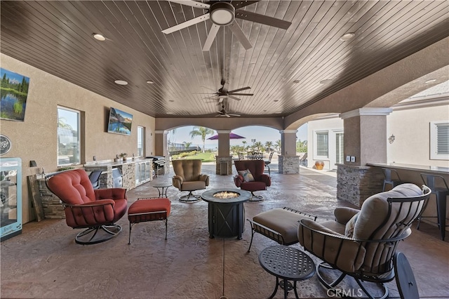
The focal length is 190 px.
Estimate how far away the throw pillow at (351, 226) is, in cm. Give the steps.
Edge pixels: (358, 211), (351, 237)
Real size: about 26.8 cm
Size in pixels = sqrt((358 - 351)^2 + (237 - 211)^2) = 27 px
Distance = focal length * real size / size in pixels = 190 * 26.8 / 27 = 188.6 cm
